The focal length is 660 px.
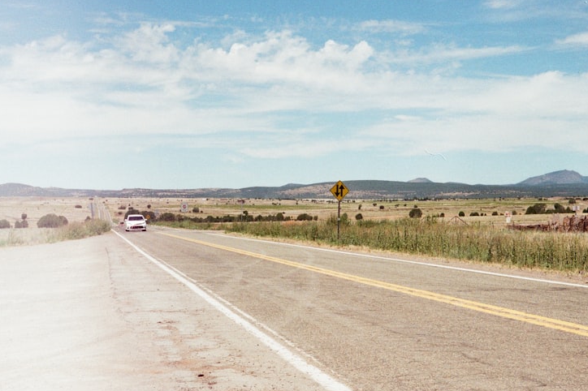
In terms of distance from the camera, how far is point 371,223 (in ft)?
127

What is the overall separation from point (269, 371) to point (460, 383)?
1.97 m

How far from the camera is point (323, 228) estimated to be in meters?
38.0

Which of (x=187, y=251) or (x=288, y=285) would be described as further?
(x=187, y=251)

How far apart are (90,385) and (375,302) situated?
19.0 feet

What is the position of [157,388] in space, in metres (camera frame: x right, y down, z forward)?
(-1.27, 1.82, 6.33)

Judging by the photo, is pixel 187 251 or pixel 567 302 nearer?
pixel 567 302

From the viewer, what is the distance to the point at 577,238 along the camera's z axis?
70.4ft

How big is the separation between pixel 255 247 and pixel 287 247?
141 centimetres

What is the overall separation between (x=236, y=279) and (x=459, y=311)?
7.20 metres

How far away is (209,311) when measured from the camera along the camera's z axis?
11.0m

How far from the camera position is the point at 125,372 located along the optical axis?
701 cm

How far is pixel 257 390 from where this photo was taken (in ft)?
20.1

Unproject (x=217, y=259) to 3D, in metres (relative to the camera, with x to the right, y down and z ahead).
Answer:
(-2.63, 2.20, 22.95)

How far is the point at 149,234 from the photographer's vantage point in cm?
5247

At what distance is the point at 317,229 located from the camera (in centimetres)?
3734

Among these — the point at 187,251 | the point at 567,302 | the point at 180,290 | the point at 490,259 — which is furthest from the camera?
the point at 187,251

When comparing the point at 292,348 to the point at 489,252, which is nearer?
the point at 292,348

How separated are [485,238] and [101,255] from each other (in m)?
14.9

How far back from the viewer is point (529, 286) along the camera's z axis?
12.8 metres

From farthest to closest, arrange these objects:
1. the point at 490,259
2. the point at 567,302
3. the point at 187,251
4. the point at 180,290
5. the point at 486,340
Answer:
the point at 187,251
the point at 490,259
the point at 180,290
the point at 567,302
the point at 486,340

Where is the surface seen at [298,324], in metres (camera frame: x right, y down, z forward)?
(0.07, 1.84, 9.47)

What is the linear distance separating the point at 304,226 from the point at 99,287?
26712mm
